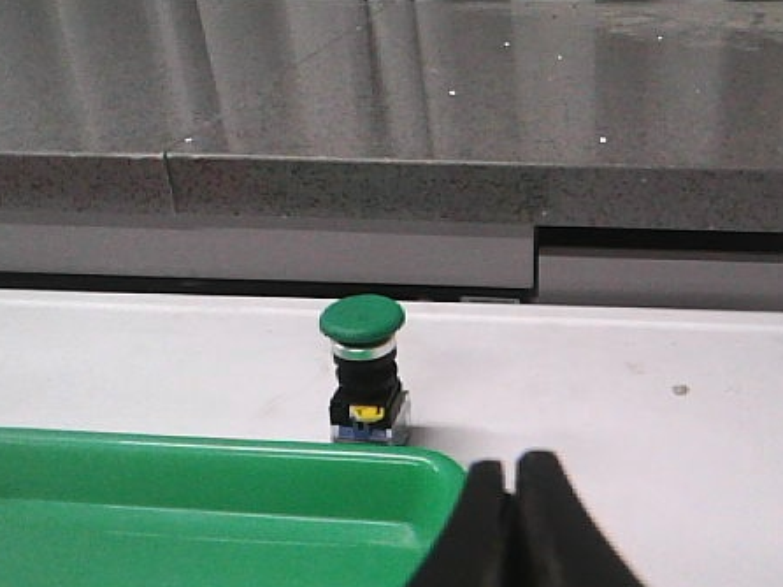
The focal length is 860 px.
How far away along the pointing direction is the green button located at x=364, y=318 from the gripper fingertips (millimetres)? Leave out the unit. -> 259
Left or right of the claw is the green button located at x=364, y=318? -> left
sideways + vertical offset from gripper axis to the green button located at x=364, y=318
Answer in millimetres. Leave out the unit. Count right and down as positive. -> (-68, 79)
